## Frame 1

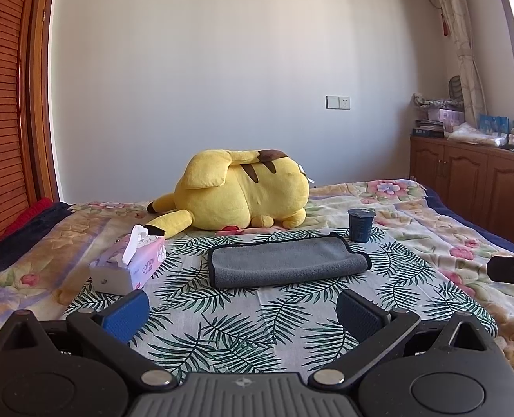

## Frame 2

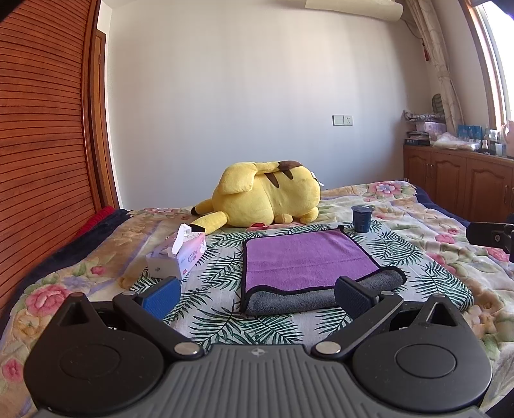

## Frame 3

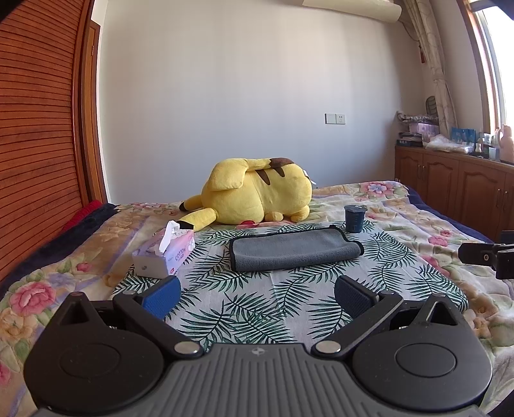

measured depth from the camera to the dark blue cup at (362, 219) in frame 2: 63 cm
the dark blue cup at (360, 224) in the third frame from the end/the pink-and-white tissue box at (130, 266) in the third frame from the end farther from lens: the dark blue cup
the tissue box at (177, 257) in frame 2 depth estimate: 47 cm
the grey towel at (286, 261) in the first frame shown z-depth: 54 cm
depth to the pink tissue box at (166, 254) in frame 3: 45 cm
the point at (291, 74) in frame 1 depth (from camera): 169 cm
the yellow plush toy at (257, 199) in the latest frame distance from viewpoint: 79 cm
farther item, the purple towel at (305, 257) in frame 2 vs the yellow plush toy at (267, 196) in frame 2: the yellow plush toy
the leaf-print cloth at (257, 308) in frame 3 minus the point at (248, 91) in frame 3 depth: -121 cm
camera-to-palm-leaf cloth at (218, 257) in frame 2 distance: 58 cm
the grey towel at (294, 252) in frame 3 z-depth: 53 cm
